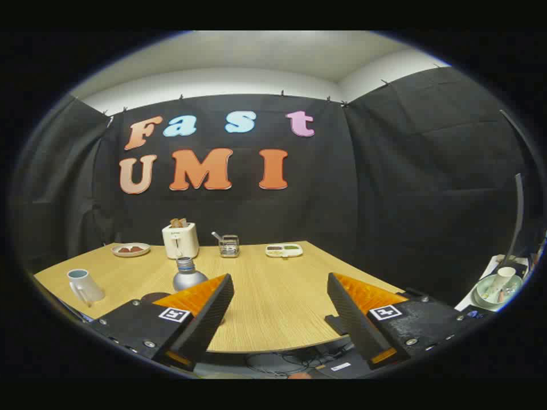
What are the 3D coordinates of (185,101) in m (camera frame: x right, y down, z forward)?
(-0.632, -0.854, 0.994)

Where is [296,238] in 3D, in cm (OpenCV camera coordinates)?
(13.4, 22.8, 107.7)

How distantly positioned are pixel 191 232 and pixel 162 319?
0.78 m

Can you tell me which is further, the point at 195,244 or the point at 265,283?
the point at 195,244

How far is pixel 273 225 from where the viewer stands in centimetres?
105.9

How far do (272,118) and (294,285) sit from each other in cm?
110.1

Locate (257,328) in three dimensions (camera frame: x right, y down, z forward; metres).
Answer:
(-0.034, 0.290, 0.290)

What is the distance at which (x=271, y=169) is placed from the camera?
1.06 metres

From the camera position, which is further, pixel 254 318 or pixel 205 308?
pixel 254 318

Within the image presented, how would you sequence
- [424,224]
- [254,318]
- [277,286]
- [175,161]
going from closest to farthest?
[254,318] → [277,286] → [424,224] → [175,161]

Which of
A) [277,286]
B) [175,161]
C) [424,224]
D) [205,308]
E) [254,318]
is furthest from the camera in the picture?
[175,161]

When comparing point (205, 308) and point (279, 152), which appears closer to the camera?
point (205, 308)

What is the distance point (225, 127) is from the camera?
1033mm

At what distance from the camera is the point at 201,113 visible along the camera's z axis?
1.01 metres

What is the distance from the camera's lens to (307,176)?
1097 millimetres

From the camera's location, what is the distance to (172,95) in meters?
1.11

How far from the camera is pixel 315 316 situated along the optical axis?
0.33m

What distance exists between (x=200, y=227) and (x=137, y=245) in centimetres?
42.3

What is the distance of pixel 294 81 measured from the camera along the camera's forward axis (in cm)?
132.2

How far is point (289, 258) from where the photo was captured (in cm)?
78.7

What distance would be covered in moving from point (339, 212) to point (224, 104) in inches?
44.67

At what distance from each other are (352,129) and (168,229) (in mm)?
1378

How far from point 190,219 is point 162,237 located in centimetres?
23.7
